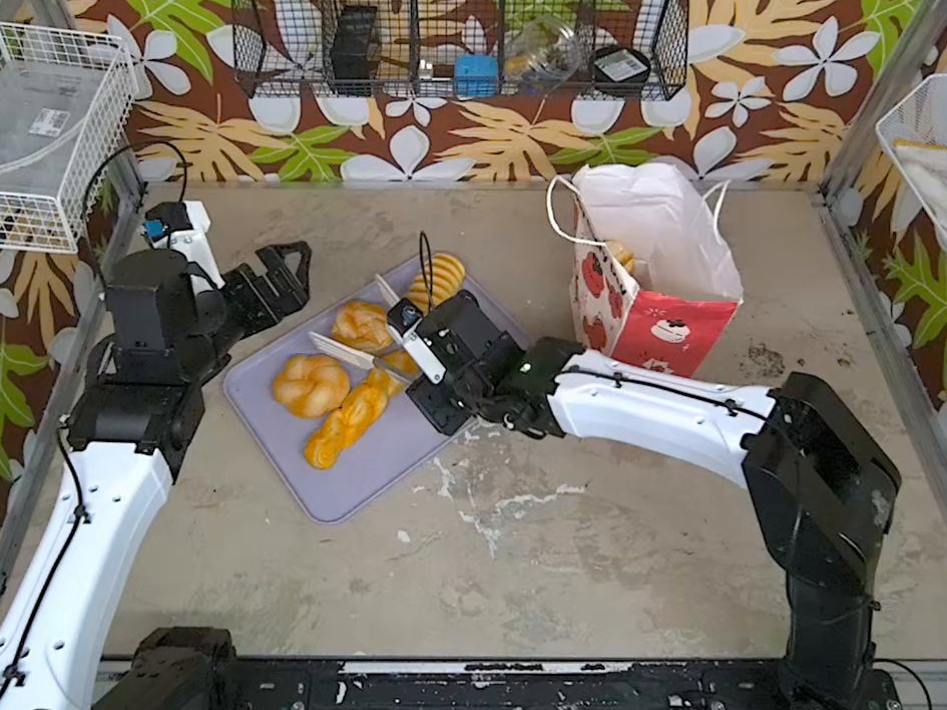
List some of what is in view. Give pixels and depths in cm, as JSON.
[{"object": "round braided bun", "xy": [309, 386], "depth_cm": 96.0}, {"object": "blue box in basket", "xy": [474, 75], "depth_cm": 96.9}, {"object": "white wire basket", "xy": [14, 129], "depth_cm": 81.0}, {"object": "black wire basket", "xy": [329, 17], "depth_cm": 99.4}, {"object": "black round container", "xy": [622, 67], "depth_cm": 97.4}, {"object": "clear glass bowl", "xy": [546, 53], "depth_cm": 97.8}]
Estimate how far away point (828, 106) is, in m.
1.16
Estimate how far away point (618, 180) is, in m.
0.91
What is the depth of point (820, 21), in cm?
104.1
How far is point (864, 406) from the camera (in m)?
0.98
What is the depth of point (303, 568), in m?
0.85
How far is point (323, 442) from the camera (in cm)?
91.6
